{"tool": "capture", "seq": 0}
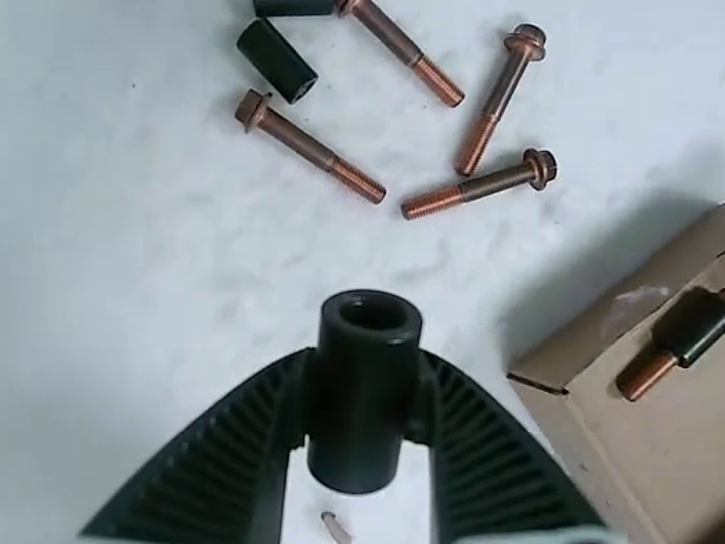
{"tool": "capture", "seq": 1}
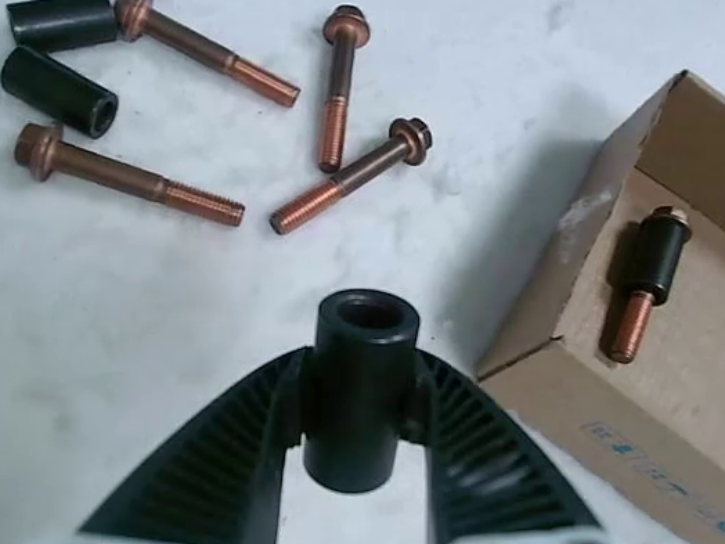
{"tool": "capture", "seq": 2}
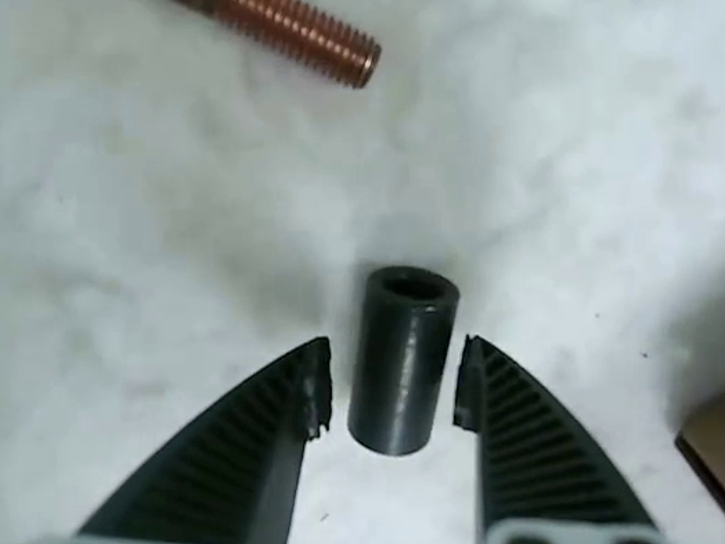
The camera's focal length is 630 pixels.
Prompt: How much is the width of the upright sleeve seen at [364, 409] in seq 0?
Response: 25 millimetres

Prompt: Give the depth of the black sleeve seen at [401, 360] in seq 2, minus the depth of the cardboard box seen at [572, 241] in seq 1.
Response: -95 millimetres

